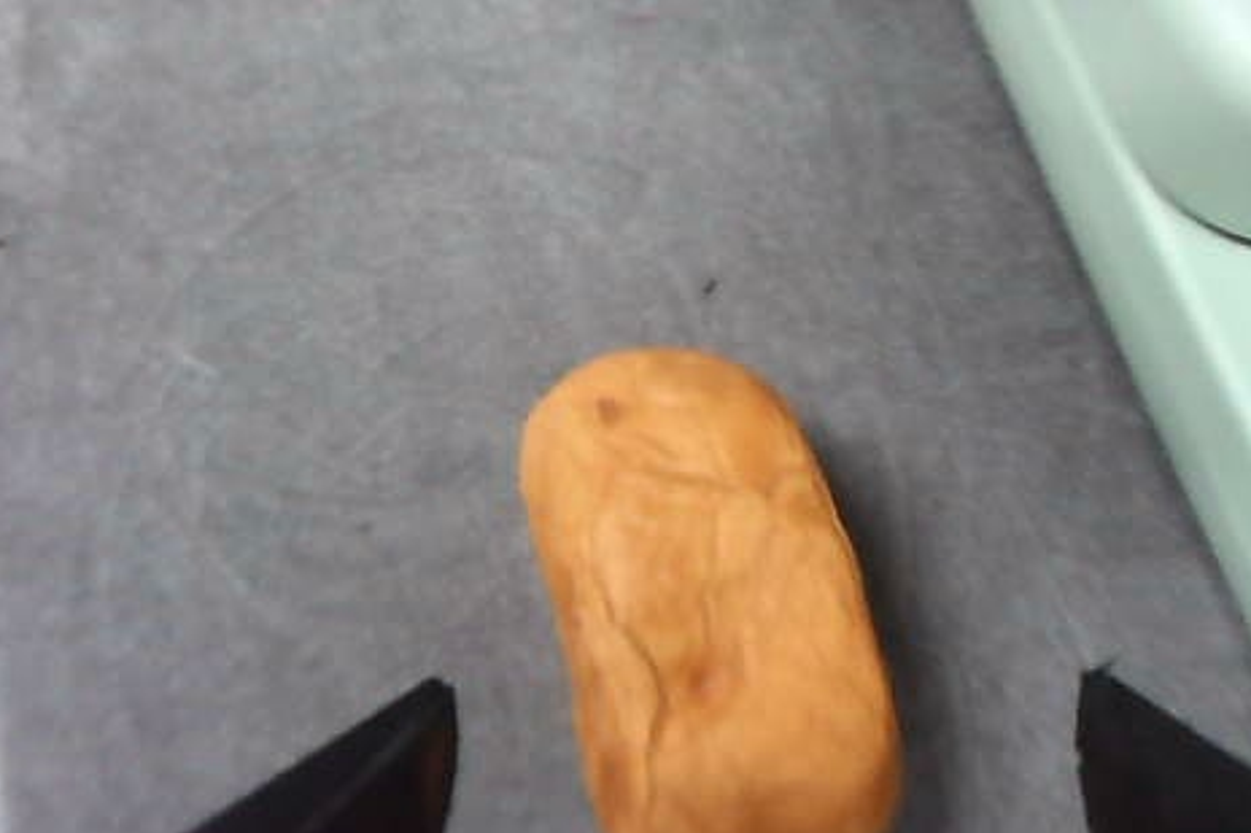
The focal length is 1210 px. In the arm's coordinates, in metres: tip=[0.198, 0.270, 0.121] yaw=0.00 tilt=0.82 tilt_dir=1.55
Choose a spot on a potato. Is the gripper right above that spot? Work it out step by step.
Potato: pixel (710, 634)
Where the gripper would land: (757, 792)
Error right in the image ≈ -0.008 m
Error up in the image ≈ 0.021 m
Image right, in the arm's axes = (cos(yaw), sin(yaw)) = (cos(0.00), sin(0.00)) = (1.000, 0.000)
Image up, in the arm's axes = (-sin(yaw), cos(yaw)) = (0.000, 1.000)
Move = error right · image right + error up · image up = -0.008 · (1.000, 0.000) + 0.021 · (0.000, 1.000) = (-0.008, 0.021) m
Goal = tip + move = (0.198, 0.270) + (-0.008, 0.021) = (0.190, 0.291) m
Length of the move = √((-0.008)² + 0.021²) = 0.022 m
Lined up (within 0.02 m)? 0.022 ≥ 0.02, so no
